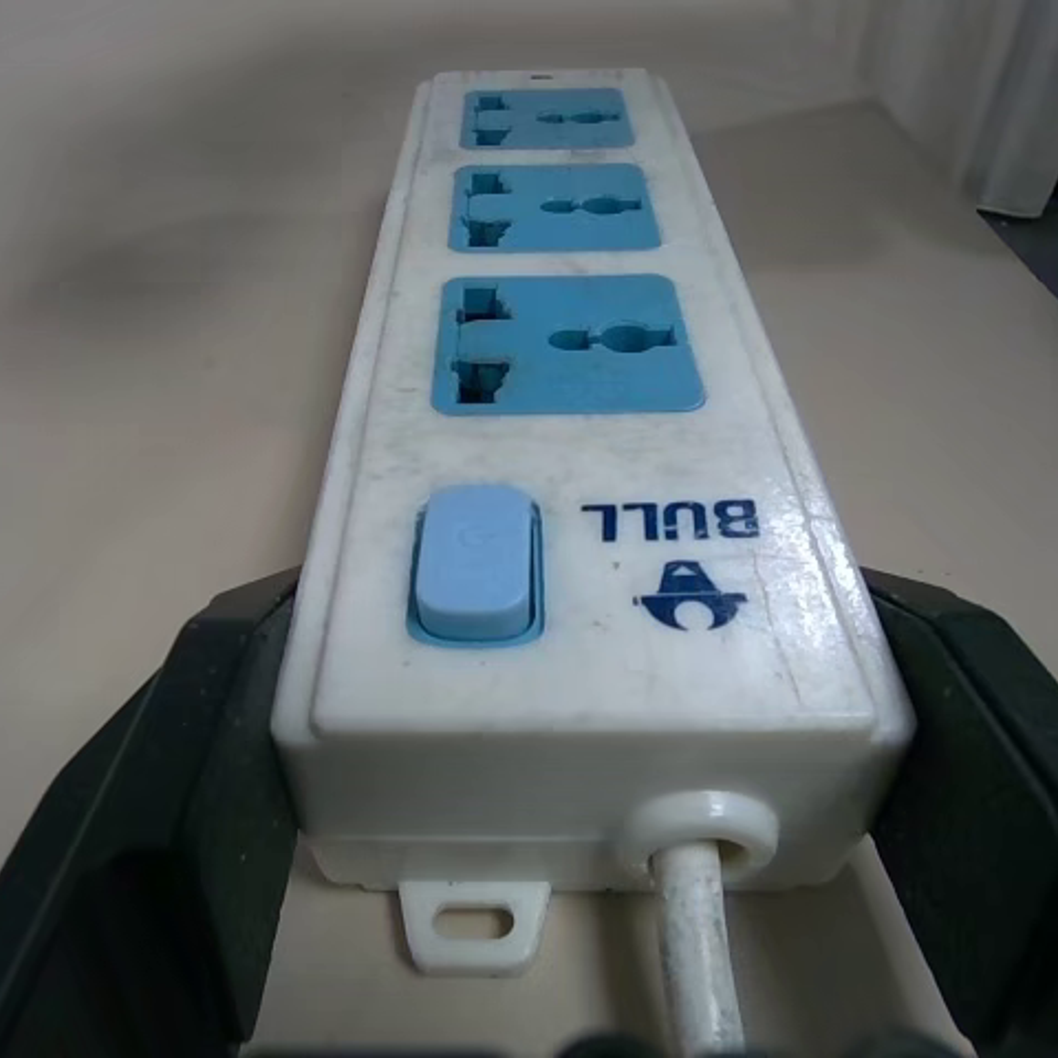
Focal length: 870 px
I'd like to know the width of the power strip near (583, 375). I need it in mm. approximately 60 mm
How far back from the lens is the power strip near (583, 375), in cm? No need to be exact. approximately 11 cm
